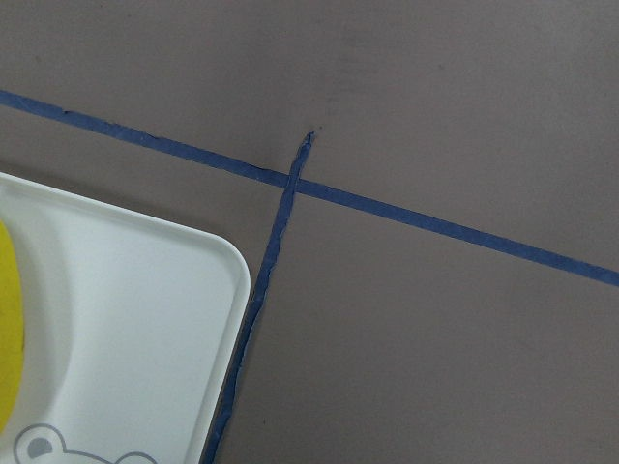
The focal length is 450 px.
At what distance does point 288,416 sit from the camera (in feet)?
1.023

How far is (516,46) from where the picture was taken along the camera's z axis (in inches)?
12.78

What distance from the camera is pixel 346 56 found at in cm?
32.1

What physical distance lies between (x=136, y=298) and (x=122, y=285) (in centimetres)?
1.3

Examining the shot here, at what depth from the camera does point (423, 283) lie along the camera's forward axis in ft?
1.041

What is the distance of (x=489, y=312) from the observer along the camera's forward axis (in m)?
0.318

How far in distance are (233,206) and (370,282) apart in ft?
0.362

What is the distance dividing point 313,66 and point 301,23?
0.032m

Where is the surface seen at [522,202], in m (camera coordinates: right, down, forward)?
(0.152, -0.023, 0.321)

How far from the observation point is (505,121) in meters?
0.323

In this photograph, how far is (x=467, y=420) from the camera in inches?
12.41

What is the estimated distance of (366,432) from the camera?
0.313 meters

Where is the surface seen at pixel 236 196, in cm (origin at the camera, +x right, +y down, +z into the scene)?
(-5.2, -2.7, 31.5)

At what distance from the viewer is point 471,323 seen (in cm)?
31.8

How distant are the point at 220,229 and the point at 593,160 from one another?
10.70 inches

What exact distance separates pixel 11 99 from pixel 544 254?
0.391 metres

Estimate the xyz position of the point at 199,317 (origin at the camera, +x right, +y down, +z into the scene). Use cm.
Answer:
(-7.6, 5.7, 30.8)

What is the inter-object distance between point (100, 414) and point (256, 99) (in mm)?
242
